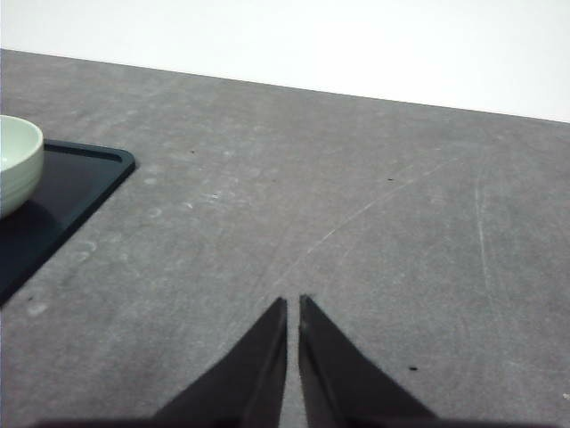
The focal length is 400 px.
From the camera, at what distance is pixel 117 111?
53.8cm

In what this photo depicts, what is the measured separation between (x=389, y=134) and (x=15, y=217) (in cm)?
45.0

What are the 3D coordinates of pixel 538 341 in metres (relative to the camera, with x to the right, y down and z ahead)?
(0.168, 0.088, 0.277)

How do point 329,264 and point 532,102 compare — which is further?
point 532,102

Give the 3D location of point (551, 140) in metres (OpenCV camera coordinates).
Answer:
(0.392, -0.110, 0.613)

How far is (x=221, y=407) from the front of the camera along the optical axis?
7.0 centimetres

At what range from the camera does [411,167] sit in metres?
0.487

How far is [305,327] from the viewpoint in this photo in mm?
103

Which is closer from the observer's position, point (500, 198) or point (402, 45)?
point (500, 198)

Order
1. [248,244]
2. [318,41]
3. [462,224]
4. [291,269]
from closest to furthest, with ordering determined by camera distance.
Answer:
[291,269] < [248,244] < [462,224] < [318,41]

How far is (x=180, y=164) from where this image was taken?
1.430 feet

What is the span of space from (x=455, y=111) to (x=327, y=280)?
19.63 inches

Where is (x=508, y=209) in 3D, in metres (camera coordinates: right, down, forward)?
(0.226, -0.004, 0.425)

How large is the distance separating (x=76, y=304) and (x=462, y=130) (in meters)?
0.557

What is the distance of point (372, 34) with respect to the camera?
2.117 feet

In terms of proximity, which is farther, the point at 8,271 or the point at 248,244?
the point at 248,244

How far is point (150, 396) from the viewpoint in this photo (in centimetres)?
21.9

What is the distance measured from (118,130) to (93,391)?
1.151 feet

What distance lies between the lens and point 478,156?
53.3 centimetres

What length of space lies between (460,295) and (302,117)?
0.366m

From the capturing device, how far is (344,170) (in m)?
0.463

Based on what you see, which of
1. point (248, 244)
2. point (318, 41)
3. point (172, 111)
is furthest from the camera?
point (318, 41)

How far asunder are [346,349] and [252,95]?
606 mm
